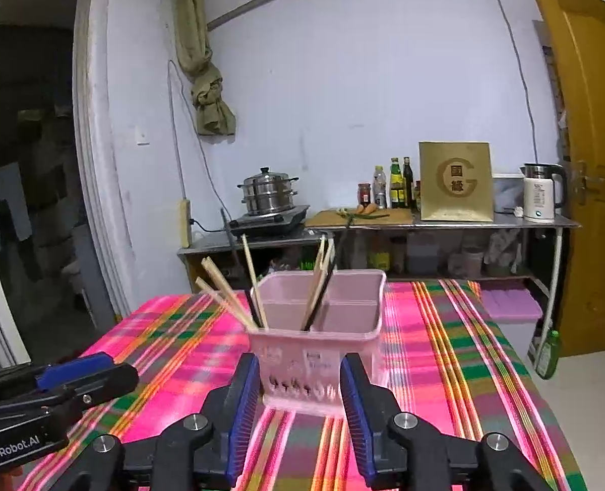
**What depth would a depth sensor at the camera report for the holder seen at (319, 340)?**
Roughly 11.4 inches

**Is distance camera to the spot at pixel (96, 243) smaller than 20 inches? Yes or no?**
No

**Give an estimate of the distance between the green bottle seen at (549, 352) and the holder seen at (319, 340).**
Roughly 53.4 inches

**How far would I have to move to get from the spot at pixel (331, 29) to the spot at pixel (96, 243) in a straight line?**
Roughly 64.2 inches

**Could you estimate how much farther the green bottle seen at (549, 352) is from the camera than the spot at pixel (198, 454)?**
Roughly 37.0 inches

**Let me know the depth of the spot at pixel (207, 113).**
Roughly 63.3 inches

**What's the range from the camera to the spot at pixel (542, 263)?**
Roughly 46.8 inches

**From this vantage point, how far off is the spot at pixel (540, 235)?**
Roughly 48.4 inches

